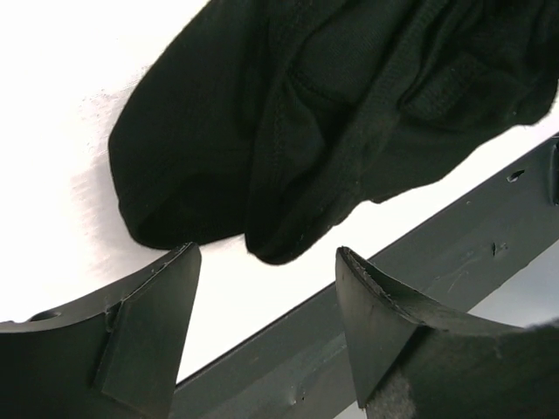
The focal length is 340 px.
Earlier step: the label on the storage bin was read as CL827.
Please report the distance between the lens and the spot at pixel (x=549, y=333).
Its depth is about 35mm.
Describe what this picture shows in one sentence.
A crumpled piece of black fabric lies on a white surface in front of two dark gripper fingers, with a dark bar running diagonally along the surface's edge.
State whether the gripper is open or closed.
The gripper is open.
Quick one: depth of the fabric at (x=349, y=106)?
The camera is 136mm from the fabric at (x=349, y=106).
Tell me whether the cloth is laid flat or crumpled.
Crumpled, with folds
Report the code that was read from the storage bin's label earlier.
The storage bin's label read CL827.
